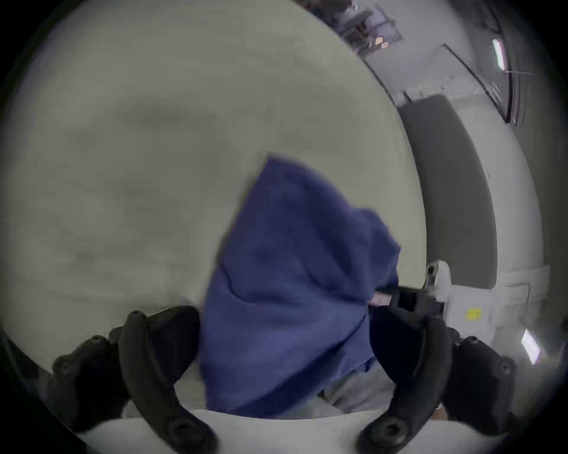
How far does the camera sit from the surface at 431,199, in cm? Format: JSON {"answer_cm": 78.9}
